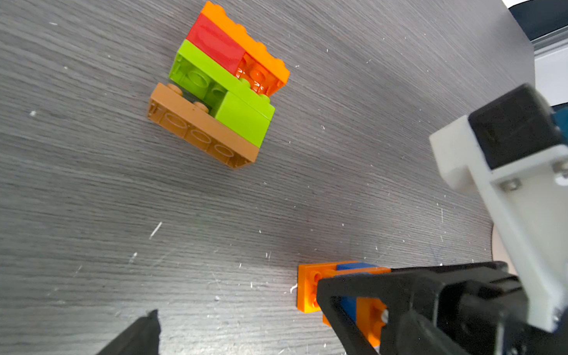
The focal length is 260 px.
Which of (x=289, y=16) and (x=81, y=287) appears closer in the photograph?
(x=81, y=287)

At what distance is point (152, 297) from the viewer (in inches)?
5.72

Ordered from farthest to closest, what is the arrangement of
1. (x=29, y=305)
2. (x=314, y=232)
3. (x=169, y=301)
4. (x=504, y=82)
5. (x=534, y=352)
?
(x=504, y=82)
(x=314, y=232)
(x=169, y=301)
(x=29, y=305)
(x=534, y=352)

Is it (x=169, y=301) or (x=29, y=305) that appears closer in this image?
(x=29, y=305)

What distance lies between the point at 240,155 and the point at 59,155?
0.094 m

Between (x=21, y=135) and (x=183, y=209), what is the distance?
3.33 inches

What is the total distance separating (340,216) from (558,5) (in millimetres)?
749

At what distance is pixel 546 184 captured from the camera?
115 millimetres

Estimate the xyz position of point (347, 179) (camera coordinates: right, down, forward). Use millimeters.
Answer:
(59, 2, 246)

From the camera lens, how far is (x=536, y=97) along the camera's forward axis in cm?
11.5

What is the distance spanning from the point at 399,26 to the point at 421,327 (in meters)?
0.341

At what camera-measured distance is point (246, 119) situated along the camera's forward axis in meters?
0.158

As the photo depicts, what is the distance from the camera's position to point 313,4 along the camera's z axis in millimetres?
247

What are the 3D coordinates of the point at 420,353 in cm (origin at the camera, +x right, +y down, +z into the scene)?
(4.2, 5.1, 8.1)

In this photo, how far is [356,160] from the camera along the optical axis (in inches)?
10.08

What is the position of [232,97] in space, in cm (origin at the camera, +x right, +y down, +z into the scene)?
(-3.1, -4.4, 15.4)

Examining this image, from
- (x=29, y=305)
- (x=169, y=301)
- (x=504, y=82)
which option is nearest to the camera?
(x=29, y=305)

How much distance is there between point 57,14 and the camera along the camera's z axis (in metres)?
0.137

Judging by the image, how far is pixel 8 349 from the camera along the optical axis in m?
0.111

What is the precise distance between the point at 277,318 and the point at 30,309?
0.143 meters

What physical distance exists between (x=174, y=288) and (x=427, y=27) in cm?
42.0

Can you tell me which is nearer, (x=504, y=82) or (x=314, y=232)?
(x=314, y=232)

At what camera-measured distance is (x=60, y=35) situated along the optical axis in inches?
5.35
